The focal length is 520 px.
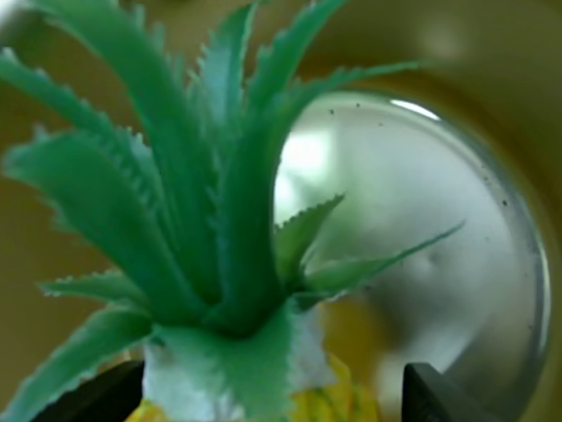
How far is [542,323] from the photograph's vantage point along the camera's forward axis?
0.132m

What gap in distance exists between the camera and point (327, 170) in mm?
148

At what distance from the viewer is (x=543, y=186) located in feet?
0.405

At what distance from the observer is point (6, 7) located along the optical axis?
0.097 metres

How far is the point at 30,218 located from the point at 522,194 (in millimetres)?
120

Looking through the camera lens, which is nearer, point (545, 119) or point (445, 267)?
point (545, 119)

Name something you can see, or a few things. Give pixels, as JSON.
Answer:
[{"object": "bendy leaves", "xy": [174, 159]}]

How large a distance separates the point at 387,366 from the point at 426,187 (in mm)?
51

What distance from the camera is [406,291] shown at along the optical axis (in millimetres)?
142

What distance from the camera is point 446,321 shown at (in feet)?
0.458

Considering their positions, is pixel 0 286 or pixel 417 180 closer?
pixel 0 286

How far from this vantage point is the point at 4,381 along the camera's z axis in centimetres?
11.8

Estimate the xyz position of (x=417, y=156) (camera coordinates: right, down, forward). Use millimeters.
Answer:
(38, -15, 142)

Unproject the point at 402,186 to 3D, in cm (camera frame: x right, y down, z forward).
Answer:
(3.4, -0.7, 14.3)

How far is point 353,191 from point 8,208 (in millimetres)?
84

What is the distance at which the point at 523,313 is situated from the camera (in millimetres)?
134

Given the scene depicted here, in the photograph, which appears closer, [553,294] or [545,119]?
[545,119]
